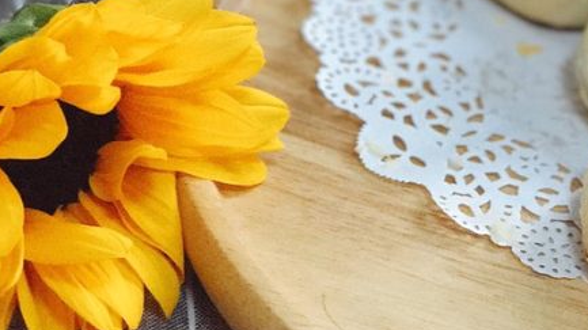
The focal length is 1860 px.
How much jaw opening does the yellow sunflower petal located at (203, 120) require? approximately 0.015 meters
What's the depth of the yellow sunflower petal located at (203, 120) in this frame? approximately 0.440 meters
